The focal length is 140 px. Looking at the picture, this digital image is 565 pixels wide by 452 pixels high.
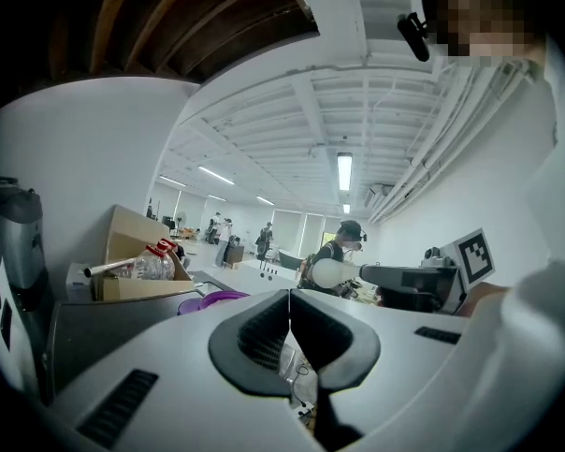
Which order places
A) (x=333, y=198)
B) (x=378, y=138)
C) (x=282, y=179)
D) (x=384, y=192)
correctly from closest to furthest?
(x=378, y=138) → (x=384, y=192) → (x=282, y=179) → (x=333, y=198)

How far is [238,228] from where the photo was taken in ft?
14.951

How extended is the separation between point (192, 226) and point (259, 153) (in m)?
3.792

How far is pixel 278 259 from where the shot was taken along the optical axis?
471.6cm

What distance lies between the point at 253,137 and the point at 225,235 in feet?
9.755

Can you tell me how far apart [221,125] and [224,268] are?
370.3cm

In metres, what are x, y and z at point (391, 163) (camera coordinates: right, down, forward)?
(1.739, -0.998, 1.800)

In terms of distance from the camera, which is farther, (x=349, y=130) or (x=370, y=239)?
(x=370, y=239)

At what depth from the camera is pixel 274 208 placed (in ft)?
14.801

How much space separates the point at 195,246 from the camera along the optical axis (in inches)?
191.19

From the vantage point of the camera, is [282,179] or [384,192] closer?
[384,192]

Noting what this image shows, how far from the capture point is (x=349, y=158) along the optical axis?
153.2 cm

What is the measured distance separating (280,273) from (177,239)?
442.5 centimetres

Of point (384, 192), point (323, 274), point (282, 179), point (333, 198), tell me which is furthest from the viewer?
point (333, 198)

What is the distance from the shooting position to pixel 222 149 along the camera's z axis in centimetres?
229.7

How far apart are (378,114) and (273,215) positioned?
376.1 cm

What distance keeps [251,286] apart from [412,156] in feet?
12.389

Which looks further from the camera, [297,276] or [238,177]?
[238,177]

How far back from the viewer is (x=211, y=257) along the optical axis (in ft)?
14.431

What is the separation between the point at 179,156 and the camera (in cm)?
302.5

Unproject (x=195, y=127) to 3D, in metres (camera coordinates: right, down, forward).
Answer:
(-1.305, -1.437, 1.648)

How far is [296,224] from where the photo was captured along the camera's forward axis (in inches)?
173.68

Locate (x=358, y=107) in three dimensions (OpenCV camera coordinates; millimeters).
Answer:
(797, -1255, 1104)
